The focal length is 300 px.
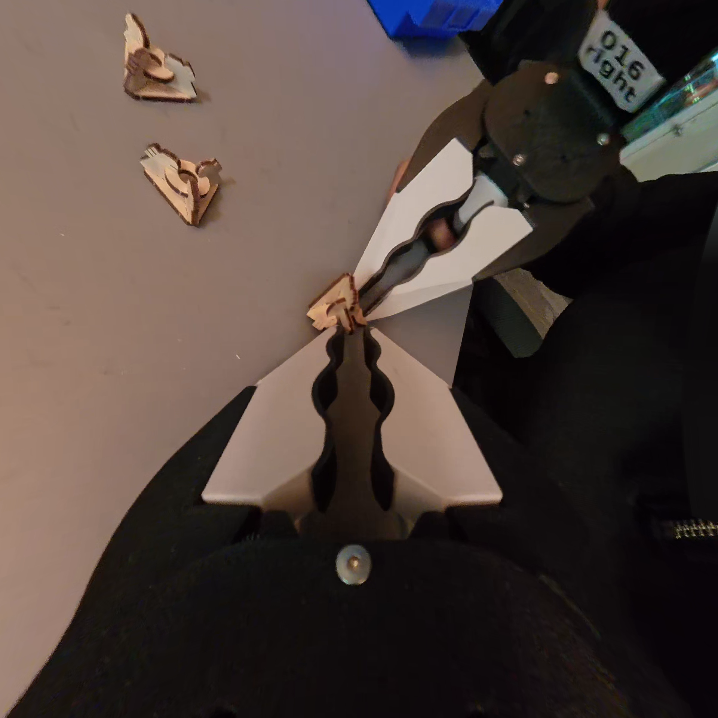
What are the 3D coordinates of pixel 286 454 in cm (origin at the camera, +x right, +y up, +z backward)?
(-1.8, -2.3, -7.3)

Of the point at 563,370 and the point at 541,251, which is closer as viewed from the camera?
the point at 541,251

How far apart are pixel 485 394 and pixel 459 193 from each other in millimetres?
160

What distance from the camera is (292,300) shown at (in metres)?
0.163

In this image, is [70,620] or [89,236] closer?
[70,620]

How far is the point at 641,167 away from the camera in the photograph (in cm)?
265.8

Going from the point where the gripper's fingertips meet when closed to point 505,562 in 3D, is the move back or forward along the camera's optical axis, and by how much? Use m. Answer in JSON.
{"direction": "back", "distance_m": 0.102}

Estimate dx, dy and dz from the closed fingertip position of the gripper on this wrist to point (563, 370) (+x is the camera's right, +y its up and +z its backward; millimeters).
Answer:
(145, -23, -61)

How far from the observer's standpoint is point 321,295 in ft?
0.523

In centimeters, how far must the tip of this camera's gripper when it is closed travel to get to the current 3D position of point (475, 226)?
8.3

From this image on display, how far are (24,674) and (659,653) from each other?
0.238m

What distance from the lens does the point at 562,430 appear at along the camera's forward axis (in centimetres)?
19.6

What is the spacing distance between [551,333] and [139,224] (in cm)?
28.9

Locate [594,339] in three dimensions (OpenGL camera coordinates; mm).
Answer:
(167, 14, -214)

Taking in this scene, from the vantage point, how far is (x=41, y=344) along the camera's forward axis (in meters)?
0.101

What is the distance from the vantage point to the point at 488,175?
171 millimetres

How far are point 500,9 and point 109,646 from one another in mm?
1991

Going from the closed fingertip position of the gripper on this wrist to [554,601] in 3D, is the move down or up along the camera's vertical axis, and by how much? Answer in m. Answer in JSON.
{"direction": "down", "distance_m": 0.052}

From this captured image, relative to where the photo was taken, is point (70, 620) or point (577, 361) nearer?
point (70, 620)

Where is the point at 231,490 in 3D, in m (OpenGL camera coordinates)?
(-0.028, -0.029, -0.065)

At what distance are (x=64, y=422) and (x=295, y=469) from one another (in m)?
0.088

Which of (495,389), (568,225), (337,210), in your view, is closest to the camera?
(568,225)

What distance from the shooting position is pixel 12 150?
10.9 centimetres

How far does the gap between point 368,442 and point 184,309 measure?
0.113 m

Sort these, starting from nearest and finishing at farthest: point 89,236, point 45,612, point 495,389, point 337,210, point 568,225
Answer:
1. point 45,612
2. point 89,236
3. point 568,225
4. point 337,210
5. point 495,389

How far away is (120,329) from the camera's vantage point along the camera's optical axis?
0.376ft

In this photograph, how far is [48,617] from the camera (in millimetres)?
88
